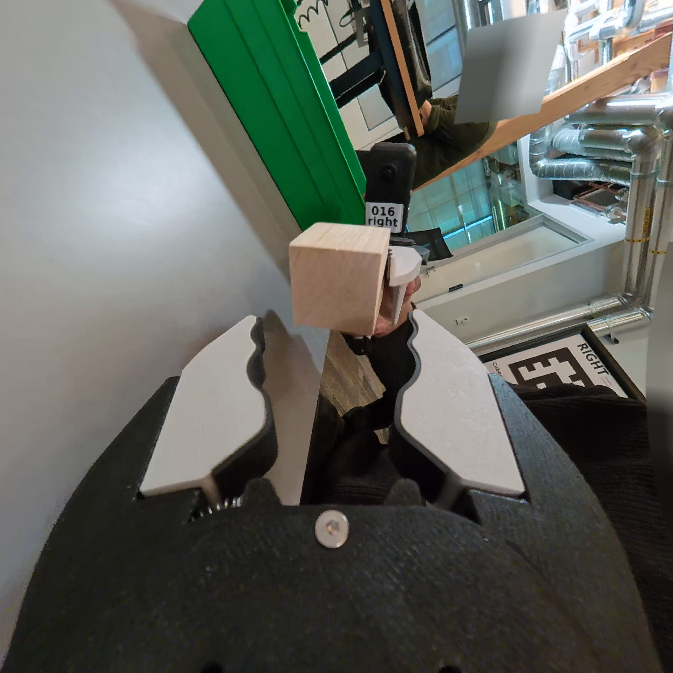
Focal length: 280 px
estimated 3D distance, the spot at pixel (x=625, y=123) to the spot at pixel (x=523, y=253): 1.4 meters
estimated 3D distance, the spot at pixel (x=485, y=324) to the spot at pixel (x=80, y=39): 3.5 meters
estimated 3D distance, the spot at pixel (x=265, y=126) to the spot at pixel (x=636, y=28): 3.5 meters
